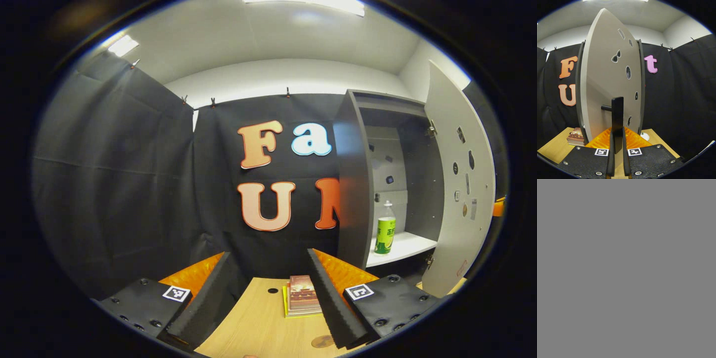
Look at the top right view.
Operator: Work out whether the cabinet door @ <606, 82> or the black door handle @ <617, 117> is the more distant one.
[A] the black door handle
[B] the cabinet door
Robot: B
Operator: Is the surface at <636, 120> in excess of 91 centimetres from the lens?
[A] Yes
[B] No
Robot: B
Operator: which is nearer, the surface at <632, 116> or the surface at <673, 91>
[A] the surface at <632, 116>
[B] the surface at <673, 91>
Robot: A
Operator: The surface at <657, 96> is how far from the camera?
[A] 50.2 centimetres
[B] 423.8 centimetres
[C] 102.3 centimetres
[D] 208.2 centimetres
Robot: C
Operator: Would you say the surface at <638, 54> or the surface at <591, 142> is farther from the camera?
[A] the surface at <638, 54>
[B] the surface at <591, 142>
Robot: A
